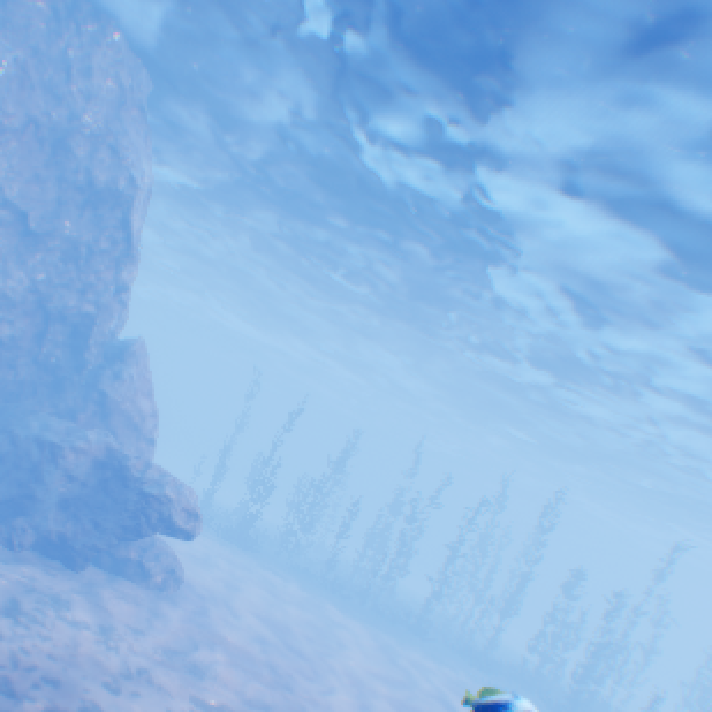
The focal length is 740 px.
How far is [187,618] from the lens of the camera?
55.3ft

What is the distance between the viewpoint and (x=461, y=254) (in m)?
25.3

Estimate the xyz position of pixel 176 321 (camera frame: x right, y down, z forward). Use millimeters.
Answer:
(-19129, -3326, 76952)

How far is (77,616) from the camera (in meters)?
13.1

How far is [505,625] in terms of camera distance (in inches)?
2464

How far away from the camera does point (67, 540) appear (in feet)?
52.4

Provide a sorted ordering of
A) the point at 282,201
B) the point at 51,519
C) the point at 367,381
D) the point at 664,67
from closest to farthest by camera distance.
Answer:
the point at 664,67 < the point at 51,519 < the point at 282,201 < the point at 367,381

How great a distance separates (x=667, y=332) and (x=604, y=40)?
1244cm

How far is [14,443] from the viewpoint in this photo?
1679 centimetres

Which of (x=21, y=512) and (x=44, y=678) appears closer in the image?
(x=44, y=678)

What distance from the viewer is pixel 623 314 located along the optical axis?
24434 millimetres

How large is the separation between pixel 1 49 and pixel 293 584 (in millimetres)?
21597

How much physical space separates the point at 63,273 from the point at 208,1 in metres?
7.05

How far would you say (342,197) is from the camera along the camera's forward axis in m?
24.9

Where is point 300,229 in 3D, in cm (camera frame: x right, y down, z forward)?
(-241, -456, 2972)

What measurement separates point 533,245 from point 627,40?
29.2 ft

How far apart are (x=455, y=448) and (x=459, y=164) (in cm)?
5703

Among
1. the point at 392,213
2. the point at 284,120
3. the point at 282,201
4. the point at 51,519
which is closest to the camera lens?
the point at 51,519

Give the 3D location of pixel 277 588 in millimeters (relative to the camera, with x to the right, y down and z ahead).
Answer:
(-3020, 8916, 27048)

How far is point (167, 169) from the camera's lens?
29650mm

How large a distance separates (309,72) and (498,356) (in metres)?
19.1

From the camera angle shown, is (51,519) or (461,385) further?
(461,385)

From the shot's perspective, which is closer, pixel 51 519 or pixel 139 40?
pixel 51 519
